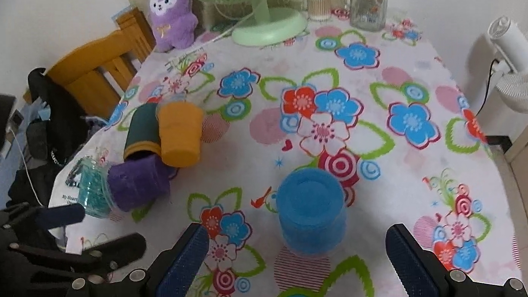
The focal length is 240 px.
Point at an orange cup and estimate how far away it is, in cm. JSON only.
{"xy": [181, 139], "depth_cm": 27.0}
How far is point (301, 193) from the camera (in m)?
0.18
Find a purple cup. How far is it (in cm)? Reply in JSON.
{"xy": [135, 185], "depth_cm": 24.0}
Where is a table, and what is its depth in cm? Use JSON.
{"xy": [432, 137], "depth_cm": 28.5}
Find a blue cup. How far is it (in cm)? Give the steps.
Location: (311, 210)
Edges: (278, 216), (345, 207)
Span in pixels = √((345 − 278)² + (216 − 207)²) = 68 px
Actual span ≈ 5.2 cm
Depth = focal length × actual span ÷ span in pixels = 240 × 5.2 ÷ 68 = 18.4 cm
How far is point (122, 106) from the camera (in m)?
0.41
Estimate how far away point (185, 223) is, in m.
0.26
